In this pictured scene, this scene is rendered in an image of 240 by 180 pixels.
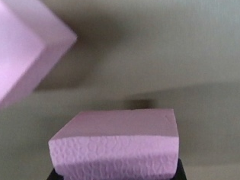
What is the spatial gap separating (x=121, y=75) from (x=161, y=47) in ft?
0.120

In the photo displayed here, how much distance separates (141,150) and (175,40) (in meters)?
0.102

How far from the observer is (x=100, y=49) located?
0.222 m

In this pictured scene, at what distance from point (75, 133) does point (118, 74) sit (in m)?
0.088

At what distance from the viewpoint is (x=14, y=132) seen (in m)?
0.250

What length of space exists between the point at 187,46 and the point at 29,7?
112 mm

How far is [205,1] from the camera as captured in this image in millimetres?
202

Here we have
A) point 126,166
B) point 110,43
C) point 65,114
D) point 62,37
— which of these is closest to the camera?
point 126,166

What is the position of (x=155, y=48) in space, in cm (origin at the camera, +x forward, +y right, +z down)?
(21.5, 2.6, -3.1)

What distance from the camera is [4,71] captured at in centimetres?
18.0

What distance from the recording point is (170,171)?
13.7 cm

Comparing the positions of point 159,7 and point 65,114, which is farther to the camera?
point 65,114

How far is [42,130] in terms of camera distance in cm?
24.6

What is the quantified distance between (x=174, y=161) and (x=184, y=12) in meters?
0.114

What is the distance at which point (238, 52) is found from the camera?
0.207m

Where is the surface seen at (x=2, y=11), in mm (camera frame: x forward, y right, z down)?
(171, -68, -45)

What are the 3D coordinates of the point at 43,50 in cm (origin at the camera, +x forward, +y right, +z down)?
(17.3, -4.4, -2.4)

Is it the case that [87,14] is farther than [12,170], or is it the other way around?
[12,170]

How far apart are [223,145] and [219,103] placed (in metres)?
0.034

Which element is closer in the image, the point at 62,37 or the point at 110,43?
the point at 62,37

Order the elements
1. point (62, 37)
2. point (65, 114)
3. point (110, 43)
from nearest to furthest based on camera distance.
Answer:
point (62, 37) < point (110, 43) < point (65, 114)

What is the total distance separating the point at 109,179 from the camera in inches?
5.52

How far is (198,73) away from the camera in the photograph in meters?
0.215
